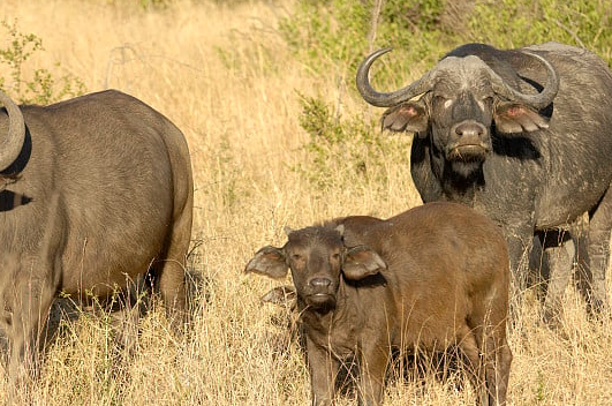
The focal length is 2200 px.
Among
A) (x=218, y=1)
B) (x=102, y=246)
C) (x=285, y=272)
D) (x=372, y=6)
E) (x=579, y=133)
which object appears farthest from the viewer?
(x=218, y=1)

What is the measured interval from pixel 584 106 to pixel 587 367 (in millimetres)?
3205

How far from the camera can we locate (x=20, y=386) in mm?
11643

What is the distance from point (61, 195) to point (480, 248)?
247 cm

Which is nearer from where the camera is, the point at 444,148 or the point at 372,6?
the point at 444,148

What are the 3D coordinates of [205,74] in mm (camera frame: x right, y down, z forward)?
(-1157, -1484, 25366)

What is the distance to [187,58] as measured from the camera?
2712 cm

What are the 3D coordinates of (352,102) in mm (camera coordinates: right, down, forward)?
(492, -1076, 23490)

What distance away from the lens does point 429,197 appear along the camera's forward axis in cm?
1423

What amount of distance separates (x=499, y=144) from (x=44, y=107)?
2881 millimetres

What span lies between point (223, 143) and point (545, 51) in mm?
4767

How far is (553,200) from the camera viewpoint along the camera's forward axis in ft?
48.3

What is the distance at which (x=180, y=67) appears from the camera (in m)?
26.1

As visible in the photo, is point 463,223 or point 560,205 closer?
point 463,223

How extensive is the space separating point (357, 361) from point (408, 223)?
874mm

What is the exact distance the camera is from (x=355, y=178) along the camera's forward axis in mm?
20083

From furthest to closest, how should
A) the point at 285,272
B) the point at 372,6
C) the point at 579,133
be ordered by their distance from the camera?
the point at 372,6
the point at 579,133
the point at 285,272

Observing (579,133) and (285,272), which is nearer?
(285,272)

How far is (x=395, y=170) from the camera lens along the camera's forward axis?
2012 cm

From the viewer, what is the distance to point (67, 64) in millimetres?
26568

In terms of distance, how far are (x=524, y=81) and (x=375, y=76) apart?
1027cm

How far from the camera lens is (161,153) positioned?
13.8m

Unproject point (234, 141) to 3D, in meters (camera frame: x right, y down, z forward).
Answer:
(-0.71, -0.62, 21.93)
